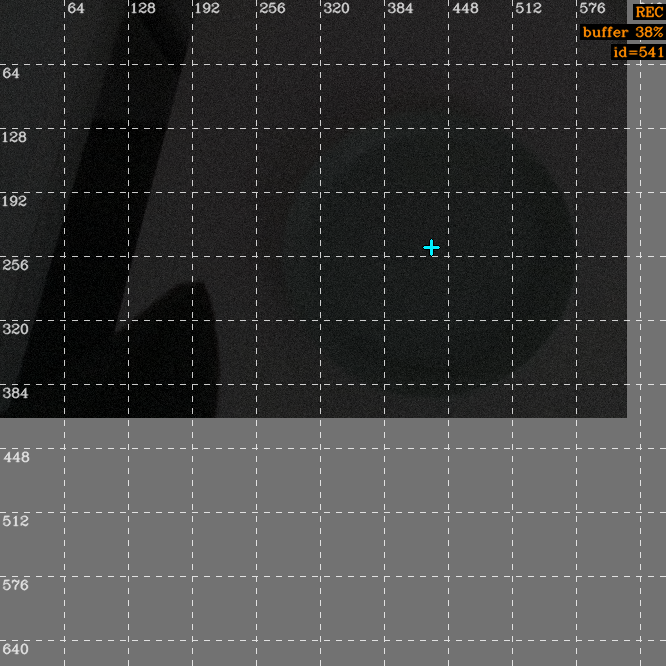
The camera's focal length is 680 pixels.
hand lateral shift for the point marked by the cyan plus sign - right by 0.013 metres
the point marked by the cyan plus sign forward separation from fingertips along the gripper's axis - 0.293 metres
